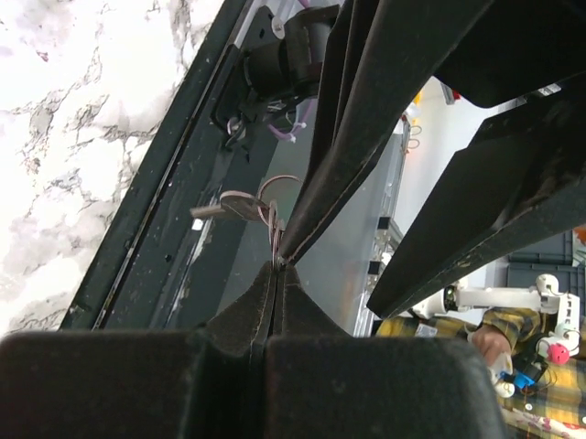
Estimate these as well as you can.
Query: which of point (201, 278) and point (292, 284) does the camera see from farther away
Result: point (201, 278)
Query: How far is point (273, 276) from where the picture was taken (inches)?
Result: 4.9in
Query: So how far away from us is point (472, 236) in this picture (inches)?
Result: 3.6in
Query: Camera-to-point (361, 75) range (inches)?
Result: 2.8in
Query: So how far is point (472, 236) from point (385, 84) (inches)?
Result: 1.8in
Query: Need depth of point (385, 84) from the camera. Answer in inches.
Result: 2.8in
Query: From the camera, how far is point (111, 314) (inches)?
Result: 13.0in
